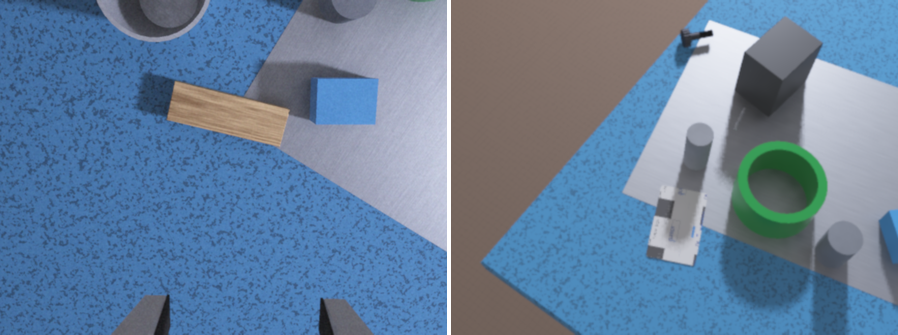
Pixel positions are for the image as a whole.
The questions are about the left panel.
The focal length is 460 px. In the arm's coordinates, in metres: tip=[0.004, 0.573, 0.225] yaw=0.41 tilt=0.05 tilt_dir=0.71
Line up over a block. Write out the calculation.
Block: pixel (228, 113)
Where the gripper would land: (231, 143)
Offset right in the image ≈ -0.003 m
Offset up in the image ≈ 0.030 m
Image right, in the arm's axes = (cos(yaw), sin(yaw)) = (cos(0.41), sin(0.41)) = (0.917, 0.399)
Image up, in the arm's axes = (-sin(yaw), cos(yaw)) = (-0.399, 0.917)
Move = offset right · image right + offset up · image up = -0.003 · (0.917, 0.399) + 0.030 · (-0.399, 0.917) = (-0.015, 0.026) m
New position = tip + move = (0.004, 0.573) + (-0.015, 0.026) = (-0.011, 0.599) m
Length of the move = √((-0.015)² + 0.026²) = 0.030 m
Lined up to begin with (within 0.02 m)? 0.030 ≥ 0.02, so no
